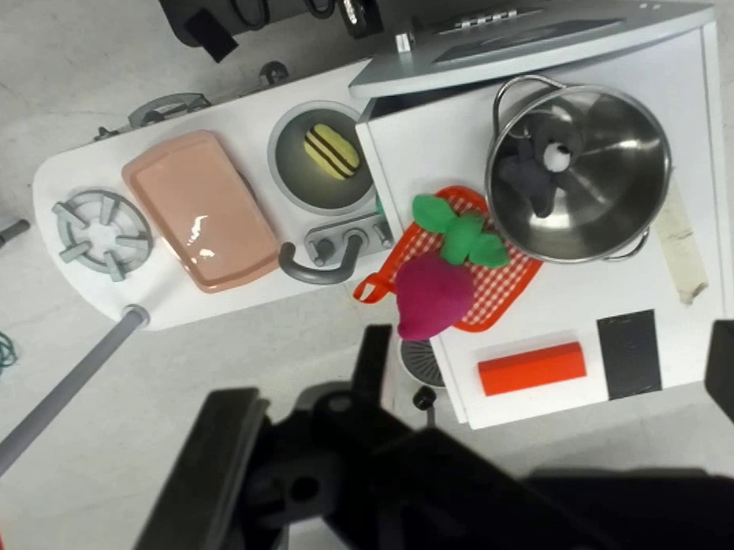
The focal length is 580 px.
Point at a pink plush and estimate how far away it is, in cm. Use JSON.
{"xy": [432, 293], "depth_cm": 42.1}
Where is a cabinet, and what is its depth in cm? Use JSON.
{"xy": [569, 303], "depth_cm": 48.0}
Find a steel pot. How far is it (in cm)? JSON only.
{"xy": [620, 176], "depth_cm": 40.1}
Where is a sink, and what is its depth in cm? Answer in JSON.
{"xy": [298, 176], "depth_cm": 82.2}
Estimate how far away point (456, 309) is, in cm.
42.9
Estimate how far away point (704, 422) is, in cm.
156.3
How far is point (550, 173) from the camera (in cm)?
39.8
